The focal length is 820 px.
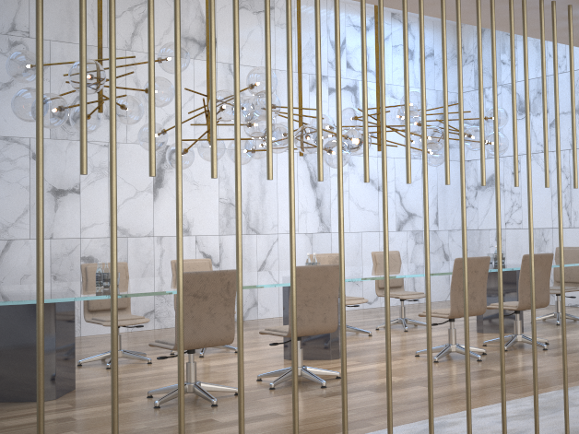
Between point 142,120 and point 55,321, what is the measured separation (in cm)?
507

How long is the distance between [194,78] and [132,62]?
937 millimetres

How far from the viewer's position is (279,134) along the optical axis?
760 cm

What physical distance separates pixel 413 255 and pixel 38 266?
38.3ft

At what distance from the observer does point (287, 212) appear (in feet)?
41.0

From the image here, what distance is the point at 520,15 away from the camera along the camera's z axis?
4.62 meters

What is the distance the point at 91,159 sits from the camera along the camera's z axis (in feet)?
35.5

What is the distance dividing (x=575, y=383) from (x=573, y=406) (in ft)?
3.25

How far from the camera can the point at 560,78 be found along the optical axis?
12830 mm

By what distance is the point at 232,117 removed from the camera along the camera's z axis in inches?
281

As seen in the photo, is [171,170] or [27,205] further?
[171,170]

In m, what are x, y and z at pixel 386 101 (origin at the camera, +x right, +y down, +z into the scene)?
(1.64, -1.95, 13.69)

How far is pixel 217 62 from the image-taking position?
39.1 feet

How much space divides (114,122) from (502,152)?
6987 millimetres

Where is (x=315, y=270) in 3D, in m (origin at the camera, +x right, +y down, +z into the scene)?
(0.22, 0.44, 6.71)

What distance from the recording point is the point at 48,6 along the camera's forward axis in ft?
34.6

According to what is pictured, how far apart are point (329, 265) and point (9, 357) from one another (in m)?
2.59

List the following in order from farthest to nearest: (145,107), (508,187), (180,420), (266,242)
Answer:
(508,187), (266,242), (145,107), (180,420)

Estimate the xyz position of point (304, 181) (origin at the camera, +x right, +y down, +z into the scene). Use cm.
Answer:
(24, -54, 1270)

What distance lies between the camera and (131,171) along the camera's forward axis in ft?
36.5

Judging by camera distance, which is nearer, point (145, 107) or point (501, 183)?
point (145, 107)

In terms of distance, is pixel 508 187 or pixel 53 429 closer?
pixel 53 429

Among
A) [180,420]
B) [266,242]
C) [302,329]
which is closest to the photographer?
[180,420]
